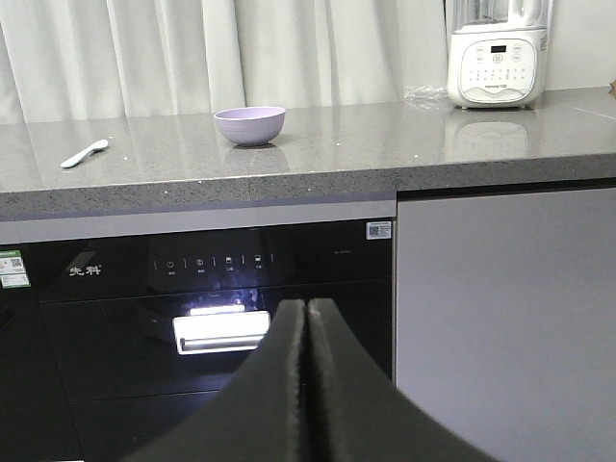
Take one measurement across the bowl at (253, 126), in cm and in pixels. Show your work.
Real size ≈ 11.3 cm
Edges: (218, 126), (281, 126)
Size in the image = 281 - 218 = 63 px
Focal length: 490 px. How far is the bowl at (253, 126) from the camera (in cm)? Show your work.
Depth = focal length · real size / size in the image = 490 · 11.3 / 63 = 87.9 cm
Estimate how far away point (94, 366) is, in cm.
85.1
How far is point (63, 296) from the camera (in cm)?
79.7
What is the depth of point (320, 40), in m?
1.27
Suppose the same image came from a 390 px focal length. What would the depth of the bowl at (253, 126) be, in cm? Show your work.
Depth = focal length · real size / size in the image = 390 · 11.3 / 63 = 70.0 cm
